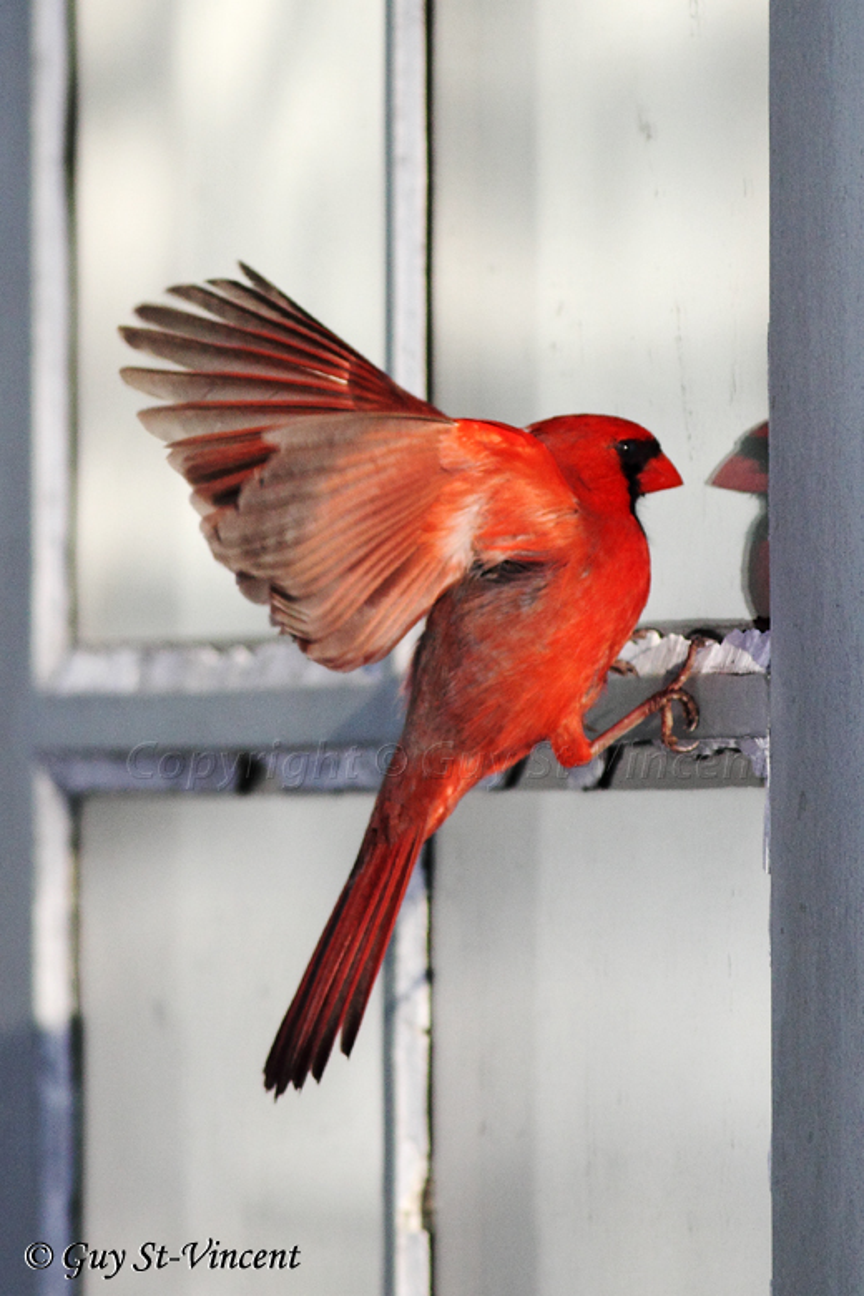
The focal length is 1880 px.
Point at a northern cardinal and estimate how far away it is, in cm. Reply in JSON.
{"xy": [401, 559], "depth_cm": 54.4}
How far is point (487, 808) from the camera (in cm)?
63.8
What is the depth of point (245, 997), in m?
0.681
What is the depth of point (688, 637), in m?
0.586
